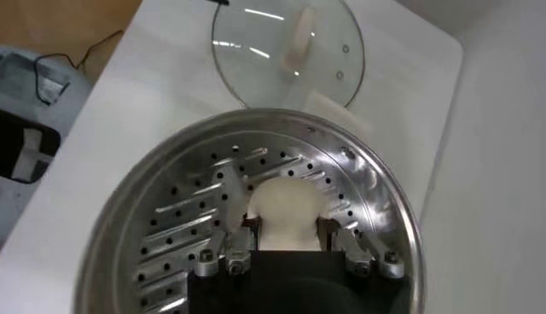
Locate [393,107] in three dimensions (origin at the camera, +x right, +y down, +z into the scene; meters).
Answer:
(0.232, -0.105, 0.556)

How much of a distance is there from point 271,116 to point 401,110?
0.400 m

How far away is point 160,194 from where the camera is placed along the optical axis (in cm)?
27.9

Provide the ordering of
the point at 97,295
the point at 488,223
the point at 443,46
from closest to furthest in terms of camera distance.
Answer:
the point at 97,295 < the point at 488,223 < the point at 443,46

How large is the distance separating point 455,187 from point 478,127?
119 mm

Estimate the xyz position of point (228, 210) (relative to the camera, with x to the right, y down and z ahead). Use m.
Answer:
(-0.050, 0.052, 0.296)

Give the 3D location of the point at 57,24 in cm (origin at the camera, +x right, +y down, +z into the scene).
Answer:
(-83.6, -52.0, 107.4)

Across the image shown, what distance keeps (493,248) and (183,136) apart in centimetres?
45.6

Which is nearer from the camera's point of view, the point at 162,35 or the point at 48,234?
the point at 48,234

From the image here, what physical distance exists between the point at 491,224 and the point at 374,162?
0.290 meters

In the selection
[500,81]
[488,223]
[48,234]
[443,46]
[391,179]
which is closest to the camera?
[391,179]

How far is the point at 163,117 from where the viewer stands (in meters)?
0.440

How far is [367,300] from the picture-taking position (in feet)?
0.420

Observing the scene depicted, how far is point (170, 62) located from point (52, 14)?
1006mm

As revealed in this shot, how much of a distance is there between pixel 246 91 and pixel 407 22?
1.262 feet

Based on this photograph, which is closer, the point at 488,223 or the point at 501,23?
the point at 488,223

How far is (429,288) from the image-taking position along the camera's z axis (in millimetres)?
484

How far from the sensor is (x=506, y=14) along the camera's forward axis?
1.864 ft

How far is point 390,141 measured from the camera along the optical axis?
1.787 feet

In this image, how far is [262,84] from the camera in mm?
485

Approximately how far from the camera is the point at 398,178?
0.540 meters

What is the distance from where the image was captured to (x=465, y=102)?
574 mm

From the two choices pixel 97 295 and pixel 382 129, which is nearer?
pixel 97 295
